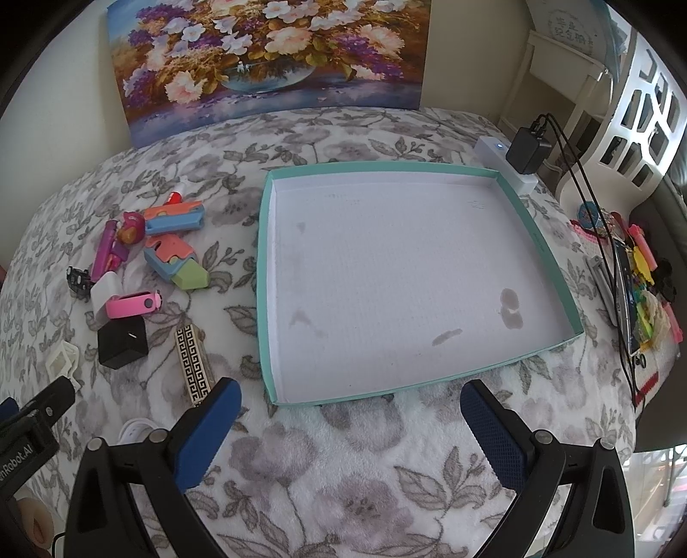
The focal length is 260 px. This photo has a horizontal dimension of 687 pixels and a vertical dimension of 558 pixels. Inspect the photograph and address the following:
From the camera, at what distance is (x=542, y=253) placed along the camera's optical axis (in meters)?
0.236

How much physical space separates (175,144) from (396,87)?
416mm

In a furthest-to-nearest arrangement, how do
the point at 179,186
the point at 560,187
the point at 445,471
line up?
the point at 560,187 → the point at 179,186 → the point at 445,471

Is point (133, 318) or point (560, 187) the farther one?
point (560, 187)

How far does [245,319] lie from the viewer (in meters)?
0.210

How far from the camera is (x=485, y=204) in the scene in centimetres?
28.3

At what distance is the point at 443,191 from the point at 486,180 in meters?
0.072

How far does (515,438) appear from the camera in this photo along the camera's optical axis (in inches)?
2.45

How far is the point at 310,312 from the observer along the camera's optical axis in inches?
8.33

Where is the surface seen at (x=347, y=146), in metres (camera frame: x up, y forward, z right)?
(0.216, 0.321, -0.002)

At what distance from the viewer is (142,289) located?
0.216 m

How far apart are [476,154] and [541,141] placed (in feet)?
0.401

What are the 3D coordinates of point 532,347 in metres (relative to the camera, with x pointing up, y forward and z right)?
(-0.043, 0.206, 0.177)

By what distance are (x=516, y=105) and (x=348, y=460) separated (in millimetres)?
755

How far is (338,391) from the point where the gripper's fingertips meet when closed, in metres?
0.065

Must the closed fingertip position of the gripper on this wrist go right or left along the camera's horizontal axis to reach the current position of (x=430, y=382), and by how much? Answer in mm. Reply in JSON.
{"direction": "right", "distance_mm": 58}

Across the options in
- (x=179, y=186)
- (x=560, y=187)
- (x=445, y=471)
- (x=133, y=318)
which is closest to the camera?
(x=445, y=471)

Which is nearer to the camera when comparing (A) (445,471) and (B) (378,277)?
(A) (445,471)

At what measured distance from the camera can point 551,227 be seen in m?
0.286

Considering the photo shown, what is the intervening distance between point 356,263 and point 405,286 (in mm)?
48

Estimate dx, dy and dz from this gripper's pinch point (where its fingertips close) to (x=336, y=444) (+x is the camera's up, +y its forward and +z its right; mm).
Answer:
(-66, 41, -9)

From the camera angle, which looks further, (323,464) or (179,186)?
(179,186)

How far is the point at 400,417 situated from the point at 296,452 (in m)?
0.081

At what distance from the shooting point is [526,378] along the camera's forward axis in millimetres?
194

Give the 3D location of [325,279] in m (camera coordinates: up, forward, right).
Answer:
(0.019, 0.225, -0.020)

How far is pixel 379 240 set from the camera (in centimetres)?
24.6

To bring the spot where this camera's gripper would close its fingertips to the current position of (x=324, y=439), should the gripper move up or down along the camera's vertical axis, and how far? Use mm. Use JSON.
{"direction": "down", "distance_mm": 62}
